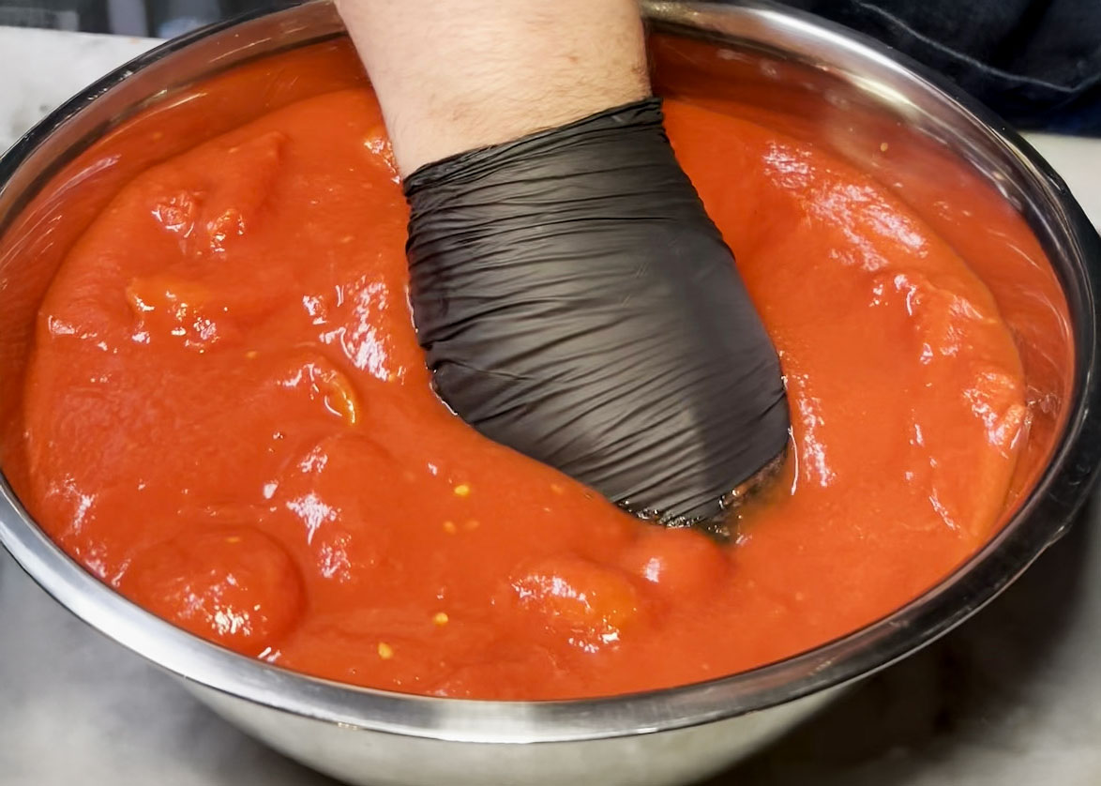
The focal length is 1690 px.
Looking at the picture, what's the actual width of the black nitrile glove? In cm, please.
Measured across, the black nitrile glove comes to 9.2 cm.

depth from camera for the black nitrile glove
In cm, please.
The black nitrile glove has a depth from the camera of 49.1 cm.

